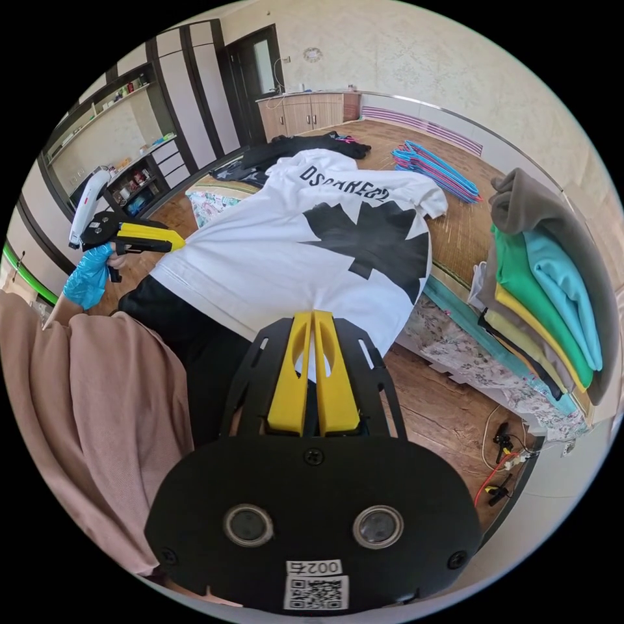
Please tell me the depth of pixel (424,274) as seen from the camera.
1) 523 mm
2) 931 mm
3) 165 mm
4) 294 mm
4

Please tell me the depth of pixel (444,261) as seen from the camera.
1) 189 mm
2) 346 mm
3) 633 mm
2

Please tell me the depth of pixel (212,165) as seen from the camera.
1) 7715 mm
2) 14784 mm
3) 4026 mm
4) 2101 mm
4

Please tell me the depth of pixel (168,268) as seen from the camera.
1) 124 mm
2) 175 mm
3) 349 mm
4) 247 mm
4

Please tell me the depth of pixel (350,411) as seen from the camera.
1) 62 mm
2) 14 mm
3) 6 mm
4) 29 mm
1

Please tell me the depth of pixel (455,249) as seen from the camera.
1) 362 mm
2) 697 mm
1

